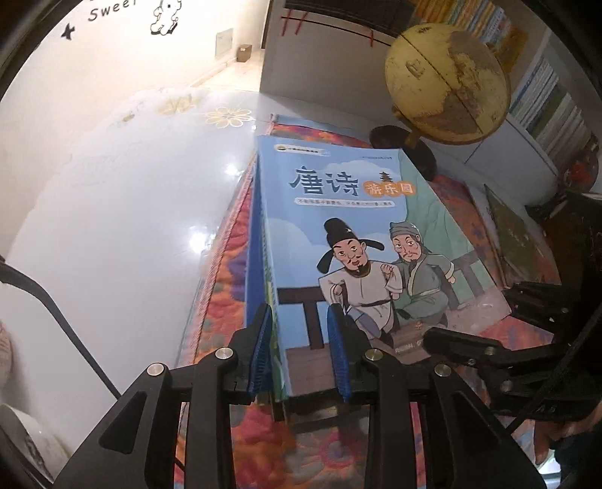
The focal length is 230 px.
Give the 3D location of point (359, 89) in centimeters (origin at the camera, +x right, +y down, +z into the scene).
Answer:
(11.3, -30.0, 34.4)

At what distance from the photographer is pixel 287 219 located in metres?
0.160

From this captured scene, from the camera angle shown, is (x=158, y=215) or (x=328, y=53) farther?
(x=328, y=53)

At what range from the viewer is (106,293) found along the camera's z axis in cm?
15.3

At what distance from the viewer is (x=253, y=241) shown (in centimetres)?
16.3

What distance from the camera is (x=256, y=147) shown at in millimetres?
278

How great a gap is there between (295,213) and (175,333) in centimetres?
13.0

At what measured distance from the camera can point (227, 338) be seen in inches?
6.00

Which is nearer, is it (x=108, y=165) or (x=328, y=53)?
(x=108, y=165)

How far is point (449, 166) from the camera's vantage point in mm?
387

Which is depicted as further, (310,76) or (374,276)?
(310,76)

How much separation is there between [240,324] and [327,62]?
42.3cm

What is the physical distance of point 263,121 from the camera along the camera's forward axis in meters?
0.315

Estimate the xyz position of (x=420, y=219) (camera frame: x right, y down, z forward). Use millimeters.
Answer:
(105, -28, 180)

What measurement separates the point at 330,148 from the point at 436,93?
0.501ft

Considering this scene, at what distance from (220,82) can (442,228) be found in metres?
2.451

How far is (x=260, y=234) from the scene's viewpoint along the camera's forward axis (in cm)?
16.5

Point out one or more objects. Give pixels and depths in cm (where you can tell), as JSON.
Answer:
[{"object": "blue picture book", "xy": [350, 226], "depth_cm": 17.0}, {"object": "green book", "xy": [269, 286], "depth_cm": 13.8}, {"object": "yellow globe", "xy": [448, 83], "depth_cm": 16.5}, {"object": "white bookshelf", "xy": [546, 94]}]
